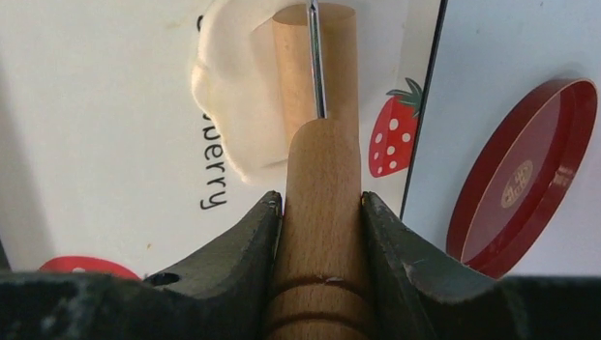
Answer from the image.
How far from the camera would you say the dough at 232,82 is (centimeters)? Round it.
approximately 21 cm
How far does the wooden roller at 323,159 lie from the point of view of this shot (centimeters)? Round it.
approximately 14 cm
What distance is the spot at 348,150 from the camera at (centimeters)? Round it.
approximately 15 cm
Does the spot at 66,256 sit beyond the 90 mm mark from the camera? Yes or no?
yes
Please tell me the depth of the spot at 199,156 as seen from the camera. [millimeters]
approximately 222 mm
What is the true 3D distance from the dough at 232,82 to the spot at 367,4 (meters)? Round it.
approximately 0.10 m
